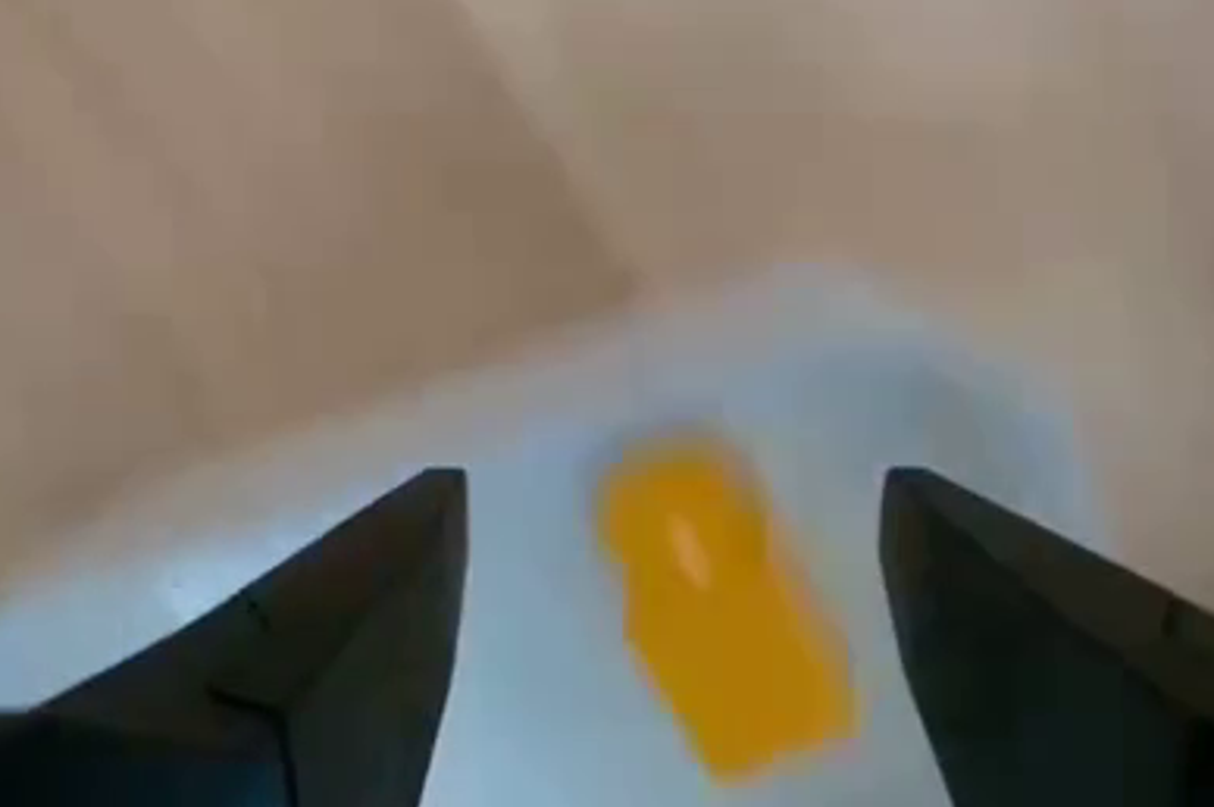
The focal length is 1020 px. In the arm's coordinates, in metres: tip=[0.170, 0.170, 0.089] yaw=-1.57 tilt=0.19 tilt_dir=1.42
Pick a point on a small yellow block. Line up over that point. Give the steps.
Small yellow block: at (736, 639)
Spot straight below the gripper: (726, 276)
Offset right in the image ~ 0.006 m
Offset up in the image ~ -0.074 m
Image right, in the arm's axes = (cos(yaw), sin(yaw)) = (cos(-1.57), sin(-1.57)) = (0.001, -1.000)
Image up, in the arm's axes = (-sin(yaw), cos(yaw)) = (1.000, 0.001)
Move = offset right * image right + offset up * image up = 0.006 * (0.001, -1.000) + (-0.074) * (1.000, 0.001) = (-0.074, -0.006) m
New position = tip + move = (0.170, 0.170) + (-0.074, -0.006) = (0.096, 0.164) m
Distance to move = sqrt((-0.074)**2 + (-0.006)**2) = 0.074 m
Already lined up (within 0.02 m)? 0.074 >= 0.02, so no
